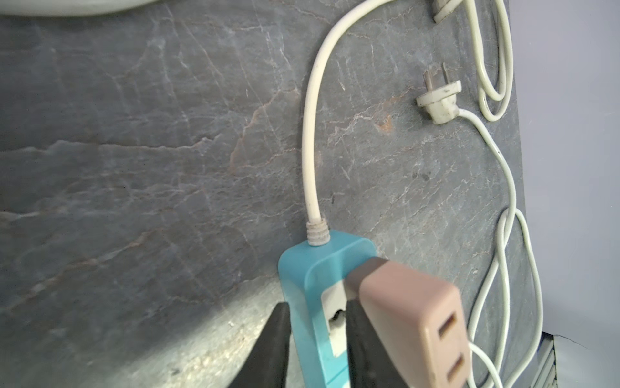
distant one of the point at <458, 119>, the point at <79, 292>:
the point at <458, 119>
the point at <491, 371>/the point at <245, 160> closer to camera:
the point at <245, 160>
nearer to lens (the point at <79, 238> / the point at <414, 226>):
the point at <79, 238>
the point at <491, 371> to the point at <79, 238> dist:
35 centimeters
distance camera to the point at <315, 253>:
11 centimeters
